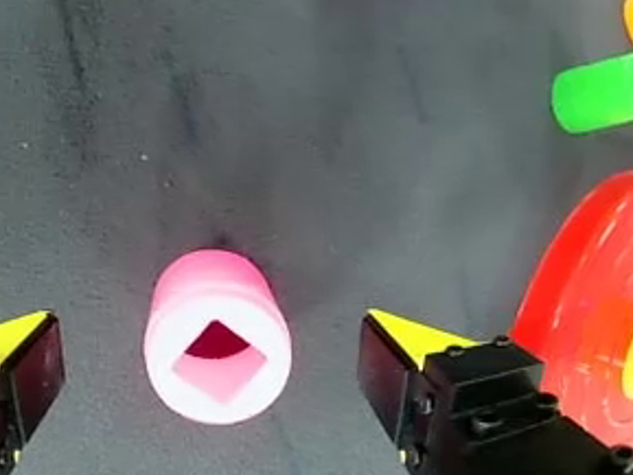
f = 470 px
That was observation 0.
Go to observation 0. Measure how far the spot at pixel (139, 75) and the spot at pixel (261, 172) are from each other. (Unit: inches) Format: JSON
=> {"estimate_in": 2}
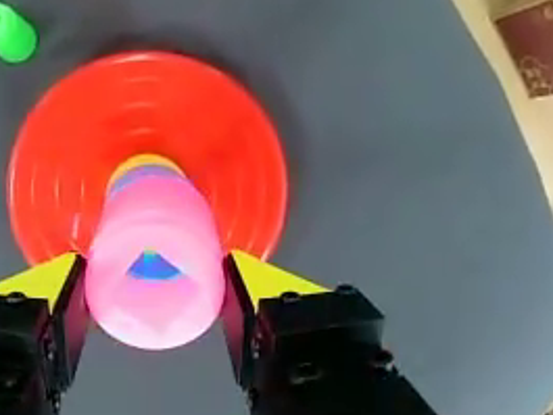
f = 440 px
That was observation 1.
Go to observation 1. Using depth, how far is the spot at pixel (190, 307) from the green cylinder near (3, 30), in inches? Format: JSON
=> {"estimate_in": 7}
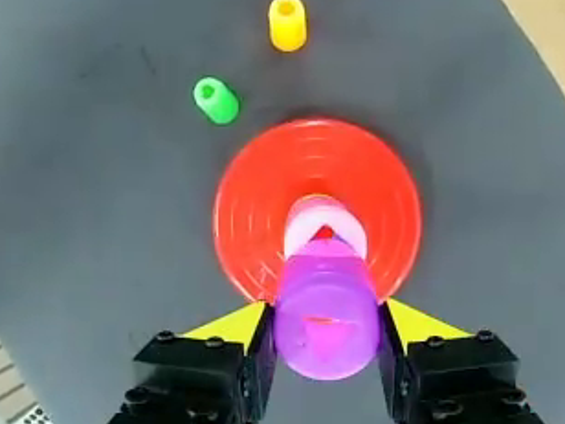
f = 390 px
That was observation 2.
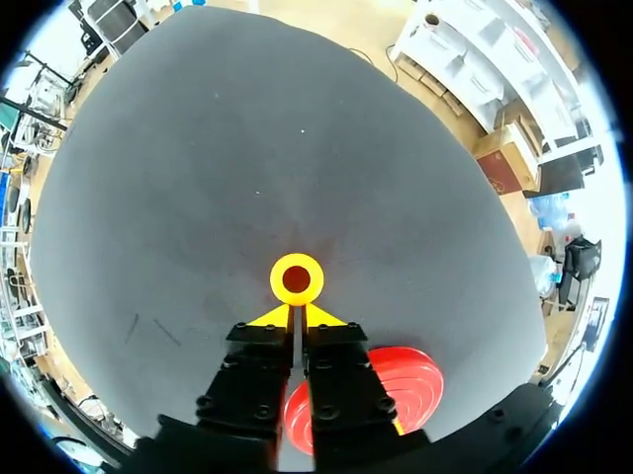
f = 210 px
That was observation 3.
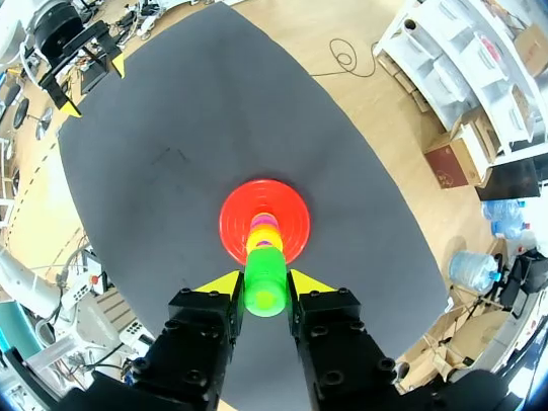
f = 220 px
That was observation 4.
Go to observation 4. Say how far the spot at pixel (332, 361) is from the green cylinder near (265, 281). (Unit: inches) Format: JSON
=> {"estimate_in": 3}
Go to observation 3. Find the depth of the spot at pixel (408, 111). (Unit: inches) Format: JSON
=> {"estimate_in": 6}
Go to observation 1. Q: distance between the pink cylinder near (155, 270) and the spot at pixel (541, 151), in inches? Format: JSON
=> {"estimate_in": 64}
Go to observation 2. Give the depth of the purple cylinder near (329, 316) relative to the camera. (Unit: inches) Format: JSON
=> {"estimate_in": 5}
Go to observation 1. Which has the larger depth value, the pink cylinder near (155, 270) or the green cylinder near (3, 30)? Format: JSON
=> {"estimate": "green cylinder"}
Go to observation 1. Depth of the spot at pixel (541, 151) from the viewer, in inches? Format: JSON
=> {"estimate_in": 55}
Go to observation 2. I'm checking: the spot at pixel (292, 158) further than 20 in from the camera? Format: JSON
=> {"estimate": false}
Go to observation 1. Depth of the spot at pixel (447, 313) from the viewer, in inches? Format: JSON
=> {"estimate_in": 14}
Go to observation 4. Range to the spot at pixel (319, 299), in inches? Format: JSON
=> {"estimate_in": 4}
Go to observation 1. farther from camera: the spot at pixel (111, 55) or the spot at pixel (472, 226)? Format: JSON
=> {"estimate": "spot at pixel (472, 226)"}
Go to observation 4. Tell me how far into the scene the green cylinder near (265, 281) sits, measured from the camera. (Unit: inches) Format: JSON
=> {"estimate_in": 5}
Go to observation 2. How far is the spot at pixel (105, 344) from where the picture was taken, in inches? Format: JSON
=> {"estimate_in": 14}
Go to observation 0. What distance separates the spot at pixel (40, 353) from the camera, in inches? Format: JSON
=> {"estimate_in": 4}
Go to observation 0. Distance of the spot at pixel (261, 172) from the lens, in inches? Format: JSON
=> {"estimate_in": 6}
